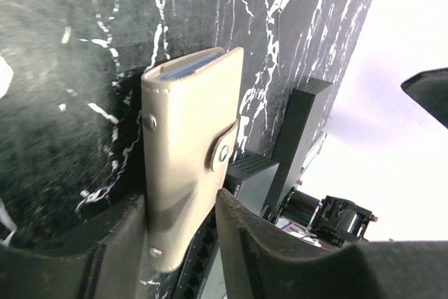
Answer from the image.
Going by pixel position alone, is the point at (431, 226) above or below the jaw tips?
Below
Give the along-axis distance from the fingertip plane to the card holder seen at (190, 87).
10 mm
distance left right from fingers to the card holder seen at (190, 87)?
Right 5 mm
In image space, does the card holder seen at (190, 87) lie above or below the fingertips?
Above
